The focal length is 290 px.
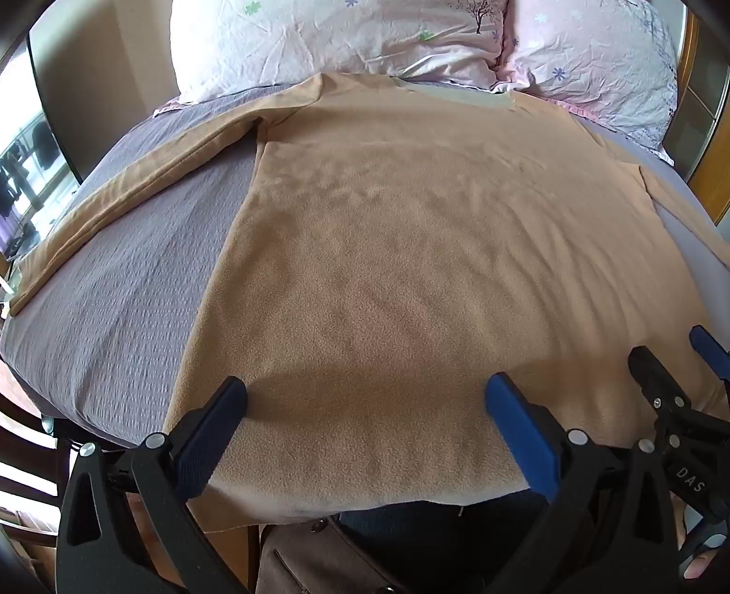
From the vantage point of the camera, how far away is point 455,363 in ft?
0.371

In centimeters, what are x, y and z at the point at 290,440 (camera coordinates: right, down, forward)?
(-2.8, 5.4, 9.7)

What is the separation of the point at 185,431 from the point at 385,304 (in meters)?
0.095

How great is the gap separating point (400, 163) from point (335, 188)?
5.4 centimetres

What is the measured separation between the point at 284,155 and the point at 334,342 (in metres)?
0.155

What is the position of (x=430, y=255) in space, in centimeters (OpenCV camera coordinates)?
(3.3, -2.1, 14.3)

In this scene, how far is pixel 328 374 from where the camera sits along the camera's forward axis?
0.111 metres

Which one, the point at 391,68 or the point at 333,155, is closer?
the point at 333,155

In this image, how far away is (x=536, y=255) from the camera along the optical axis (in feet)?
0.474

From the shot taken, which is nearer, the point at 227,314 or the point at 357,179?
the point at 227,314

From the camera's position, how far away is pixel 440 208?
16.3 centimetres

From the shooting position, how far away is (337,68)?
1.001 ft

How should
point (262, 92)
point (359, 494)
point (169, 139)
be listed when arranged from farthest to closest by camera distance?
point (262, 92), point (169, 139), point (359, 494)

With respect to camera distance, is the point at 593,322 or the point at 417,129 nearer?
the point at 593,322

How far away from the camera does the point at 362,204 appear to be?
164 millimetres

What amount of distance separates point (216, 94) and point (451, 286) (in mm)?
452

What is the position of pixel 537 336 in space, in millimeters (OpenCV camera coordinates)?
(81, 19, 118)

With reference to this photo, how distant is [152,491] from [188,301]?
0.111m

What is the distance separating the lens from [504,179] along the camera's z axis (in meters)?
0.185

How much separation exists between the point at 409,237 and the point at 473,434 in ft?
0.332

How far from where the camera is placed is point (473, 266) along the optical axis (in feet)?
0.457

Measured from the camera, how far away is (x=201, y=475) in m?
0.064

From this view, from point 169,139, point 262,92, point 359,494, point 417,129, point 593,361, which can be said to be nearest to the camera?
point 359,494
